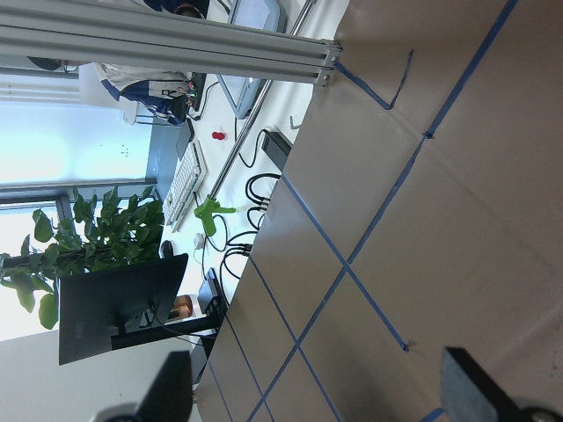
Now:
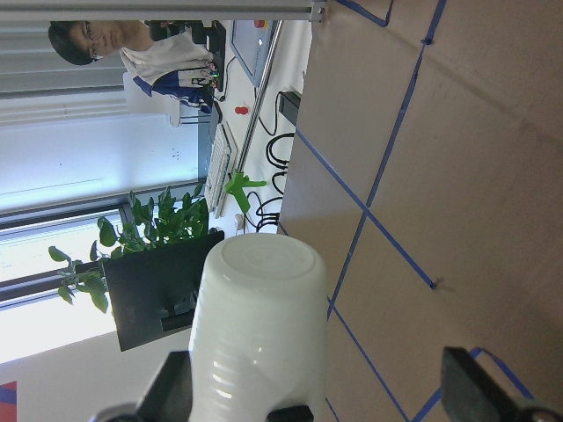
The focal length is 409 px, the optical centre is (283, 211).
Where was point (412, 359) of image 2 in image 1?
[374, 408]
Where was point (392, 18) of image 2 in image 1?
[397, 105]
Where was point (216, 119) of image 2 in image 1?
[188, 136]
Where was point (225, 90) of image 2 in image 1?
[202, 110]
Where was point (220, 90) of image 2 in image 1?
[196, 109]
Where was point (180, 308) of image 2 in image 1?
[131, 325]
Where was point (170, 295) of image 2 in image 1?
[123, 313]
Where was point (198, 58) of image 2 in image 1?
[172, 71]
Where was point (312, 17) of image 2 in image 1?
[318, 81]
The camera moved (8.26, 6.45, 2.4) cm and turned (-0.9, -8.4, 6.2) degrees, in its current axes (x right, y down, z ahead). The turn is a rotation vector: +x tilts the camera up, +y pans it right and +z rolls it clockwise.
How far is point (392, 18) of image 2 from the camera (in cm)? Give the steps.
Match in image 1: (397, 105)
Lens distortion: small
With the camera's turn undone = (397, 105) rotated by (0.9, 8.4, -6.2) degrees = (452, 77)
Parallax in x = 452 - 392 = 60 px
Pixels from centre = 452 - 283 = 169 px
Depth = (focal length · move right - pixels from centre · move ahead) / parallax = (409 · 8.26 - 169 · 2.4) / 60 = (3378.34 - 405.6) / 60 = 2972.74 / 60 = 49.5 cm
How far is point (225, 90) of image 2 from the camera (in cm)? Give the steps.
Match in image 1: (202, 110)
Lens distortion: small
With the camera's turn undone = (202, 110) rotated by (0.9, 8.4, -6.2) degrees = (252, 111)
Parallax in x = 252 - 225 = 27 px
Pixels from centre = 252 - 283 = -31 px
Depth = (focal length · move right - pixels from centre · move ahead) / parallax = (409 · 8.26 - (-31) · 2.4) / 27 = (3378.34 - (-74.4)) / 27 = 3452.74 / 27 = 127.9 cm
